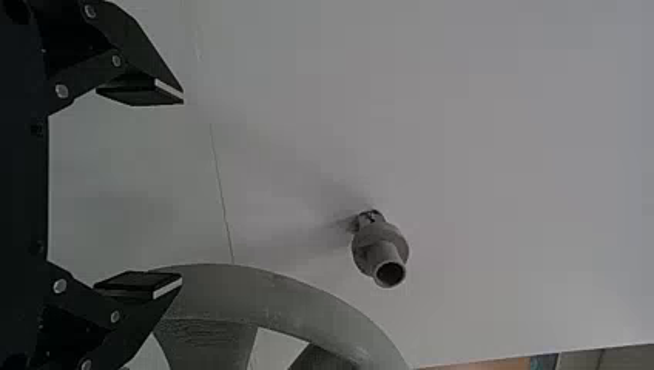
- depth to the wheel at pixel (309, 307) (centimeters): 19
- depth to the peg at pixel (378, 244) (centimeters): 38
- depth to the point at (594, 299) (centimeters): 56
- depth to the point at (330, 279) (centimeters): 50
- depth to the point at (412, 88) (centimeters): 41
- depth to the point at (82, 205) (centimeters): 42
